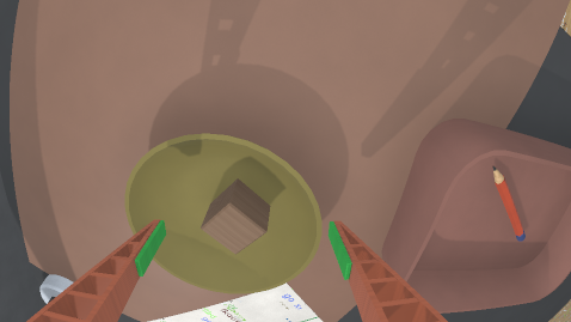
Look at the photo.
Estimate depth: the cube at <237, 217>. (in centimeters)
16.3 cm

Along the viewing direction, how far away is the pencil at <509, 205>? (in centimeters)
18.0 cm

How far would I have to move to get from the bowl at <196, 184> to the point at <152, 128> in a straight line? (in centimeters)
4.7 cm

